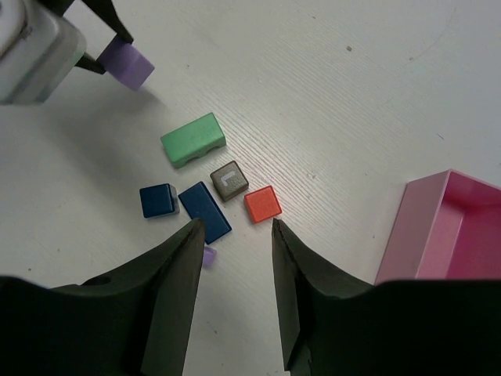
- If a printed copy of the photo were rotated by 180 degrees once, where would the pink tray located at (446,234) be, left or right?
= left
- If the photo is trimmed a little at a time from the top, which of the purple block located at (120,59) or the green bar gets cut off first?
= the purple block
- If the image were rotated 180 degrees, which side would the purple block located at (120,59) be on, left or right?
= right
